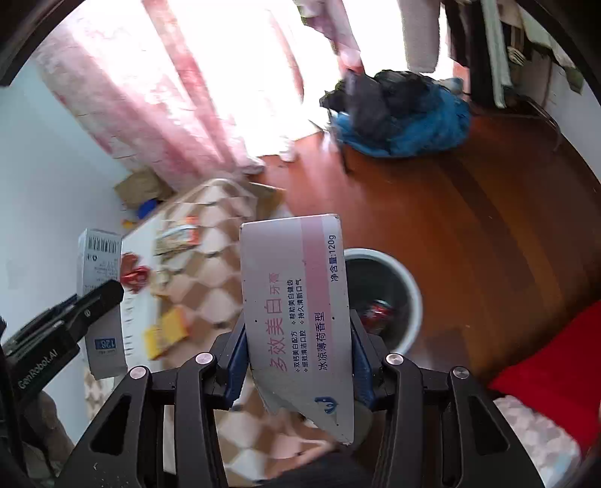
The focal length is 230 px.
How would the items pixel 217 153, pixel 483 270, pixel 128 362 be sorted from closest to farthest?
1. pixel 128 362
2. pixel 483 270
3. pixel 217 153

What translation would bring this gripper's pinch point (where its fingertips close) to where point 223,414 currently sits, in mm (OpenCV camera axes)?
(-103, 178, 119)

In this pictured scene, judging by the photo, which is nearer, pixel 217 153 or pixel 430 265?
pixel 430 265

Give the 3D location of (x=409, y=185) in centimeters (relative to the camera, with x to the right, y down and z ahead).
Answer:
(42.5, -26.9, 79.2)

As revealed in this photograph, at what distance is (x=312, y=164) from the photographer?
3.288ft

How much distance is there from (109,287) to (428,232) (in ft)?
2.688

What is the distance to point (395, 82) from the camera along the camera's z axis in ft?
1.994

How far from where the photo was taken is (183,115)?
0.743 metres

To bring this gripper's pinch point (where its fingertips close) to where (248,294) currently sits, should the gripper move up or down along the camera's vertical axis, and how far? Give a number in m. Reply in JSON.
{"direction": "up", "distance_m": 0.020}

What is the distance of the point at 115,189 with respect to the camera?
0.969 metres

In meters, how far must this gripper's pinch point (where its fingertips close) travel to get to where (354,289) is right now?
0.484

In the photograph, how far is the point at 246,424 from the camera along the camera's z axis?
24.0 cm

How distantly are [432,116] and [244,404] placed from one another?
0.992 metres

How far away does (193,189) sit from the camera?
18.61 inches

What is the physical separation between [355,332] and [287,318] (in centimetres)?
3.0

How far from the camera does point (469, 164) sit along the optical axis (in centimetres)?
73.5

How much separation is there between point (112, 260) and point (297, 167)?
3.239ft

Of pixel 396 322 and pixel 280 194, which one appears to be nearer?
pixel 396 322

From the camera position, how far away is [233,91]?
0.721 m

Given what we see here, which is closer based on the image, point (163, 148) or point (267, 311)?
point (267, 311)

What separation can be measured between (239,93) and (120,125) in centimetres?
48.9

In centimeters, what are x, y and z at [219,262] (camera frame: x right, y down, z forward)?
(-12.6, 1.2, 35.7)

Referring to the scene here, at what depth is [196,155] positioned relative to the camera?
88.6 centimetres

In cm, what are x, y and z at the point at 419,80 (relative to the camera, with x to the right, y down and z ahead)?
(45.3, -65.6, 59.4)

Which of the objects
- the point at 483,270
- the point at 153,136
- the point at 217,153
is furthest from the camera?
the point at 217,153

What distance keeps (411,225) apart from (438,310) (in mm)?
303

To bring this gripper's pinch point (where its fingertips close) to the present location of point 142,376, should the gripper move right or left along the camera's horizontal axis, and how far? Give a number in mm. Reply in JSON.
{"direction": "left", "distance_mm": 56}
